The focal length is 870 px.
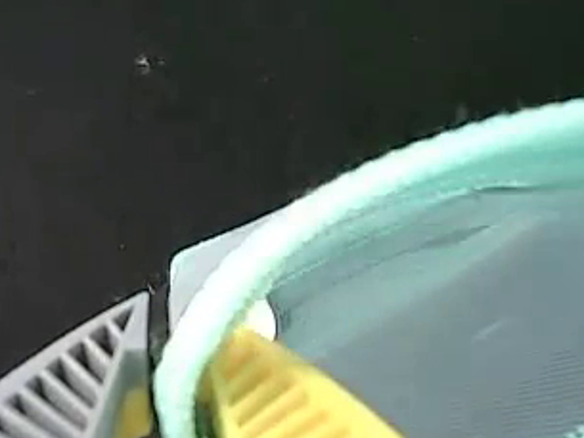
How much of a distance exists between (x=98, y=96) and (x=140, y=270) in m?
0.06

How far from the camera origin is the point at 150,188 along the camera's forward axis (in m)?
0.29

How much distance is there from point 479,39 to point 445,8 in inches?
0.62

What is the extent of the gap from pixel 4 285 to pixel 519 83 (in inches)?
7.22

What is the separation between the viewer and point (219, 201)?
0.942ft

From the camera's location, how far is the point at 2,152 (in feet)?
0.95

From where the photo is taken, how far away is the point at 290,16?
0.989ft

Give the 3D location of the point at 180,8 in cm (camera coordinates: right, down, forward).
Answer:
(-3.9, -7.4, 30.1)

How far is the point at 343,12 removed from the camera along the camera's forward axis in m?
0.30

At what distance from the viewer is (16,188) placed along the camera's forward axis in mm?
286

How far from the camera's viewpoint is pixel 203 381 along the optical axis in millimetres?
120

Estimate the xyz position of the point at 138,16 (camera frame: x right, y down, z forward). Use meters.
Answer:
(-0.054, -0.071, 0.300)

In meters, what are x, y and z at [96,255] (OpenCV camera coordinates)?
(-0.064, 0.012, 0.282)

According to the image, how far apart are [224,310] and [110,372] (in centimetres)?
1.8

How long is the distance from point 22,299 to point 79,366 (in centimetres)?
17.3

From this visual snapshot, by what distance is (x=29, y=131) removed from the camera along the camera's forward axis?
11.44 inches

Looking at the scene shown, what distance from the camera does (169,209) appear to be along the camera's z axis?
0.29m

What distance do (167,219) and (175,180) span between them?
0.044ft
